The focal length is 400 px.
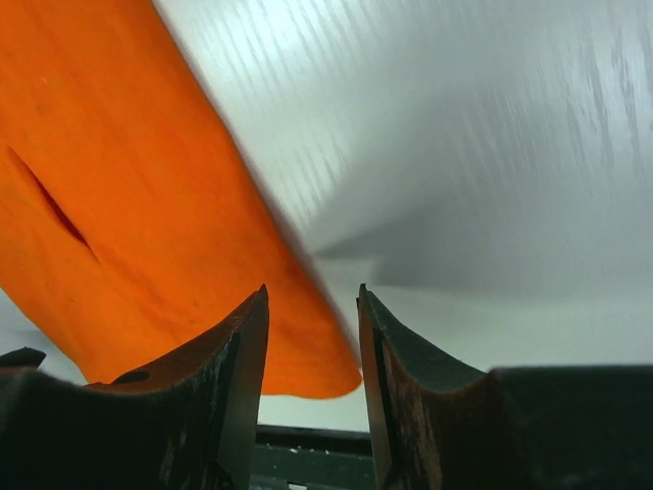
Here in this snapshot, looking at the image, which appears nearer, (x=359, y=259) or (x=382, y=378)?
(x=382, y=378)

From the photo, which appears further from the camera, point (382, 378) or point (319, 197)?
point (319, 197)

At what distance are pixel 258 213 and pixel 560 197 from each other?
10.2 cm

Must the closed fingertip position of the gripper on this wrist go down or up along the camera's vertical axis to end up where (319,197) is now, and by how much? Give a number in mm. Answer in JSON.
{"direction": "up", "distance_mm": 37}

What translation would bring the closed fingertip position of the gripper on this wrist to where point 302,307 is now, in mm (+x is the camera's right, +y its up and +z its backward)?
(-5, -6, -22)

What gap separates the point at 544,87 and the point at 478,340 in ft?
0.308

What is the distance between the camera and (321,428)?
229 mm

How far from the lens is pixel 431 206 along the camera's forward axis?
13.2cm

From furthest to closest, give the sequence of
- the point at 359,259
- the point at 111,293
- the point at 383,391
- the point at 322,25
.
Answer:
the point at 111,293
the point at 359,259
the point at 322,25
the point at 383,391

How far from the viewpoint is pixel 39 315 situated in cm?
26.1

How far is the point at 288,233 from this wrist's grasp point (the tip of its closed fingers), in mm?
28

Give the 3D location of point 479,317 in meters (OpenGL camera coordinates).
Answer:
(0.056, -0.026, -0.149)

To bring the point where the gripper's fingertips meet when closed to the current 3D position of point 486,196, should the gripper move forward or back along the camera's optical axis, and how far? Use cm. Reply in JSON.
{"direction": "back", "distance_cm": 2.6}

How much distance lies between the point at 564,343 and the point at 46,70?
218mm

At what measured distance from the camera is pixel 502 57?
0.102m

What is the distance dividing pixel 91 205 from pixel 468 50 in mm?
171

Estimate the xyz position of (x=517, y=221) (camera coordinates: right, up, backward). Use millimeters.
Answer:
(59, 8, -124)

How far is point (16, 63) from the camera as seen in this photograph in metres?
0.154

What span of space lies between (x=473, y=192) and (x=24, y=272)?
0.258 m

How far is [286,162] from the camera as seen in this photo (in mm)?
141

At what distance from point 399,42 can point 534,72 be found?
0.036 m

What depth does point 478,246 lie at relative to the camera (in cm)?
13.4

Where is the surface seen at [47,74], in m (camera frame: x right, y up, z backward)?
(-0.108, 0.066, -0.152)

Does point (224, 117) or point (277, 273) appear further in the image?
point (277, 273)

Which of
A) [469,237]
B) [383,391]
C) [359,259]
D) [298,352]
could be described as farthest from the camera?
[298,352]

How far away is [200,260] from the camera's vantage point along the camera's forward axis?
178 mm

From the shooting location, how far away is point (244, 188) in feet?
0.491
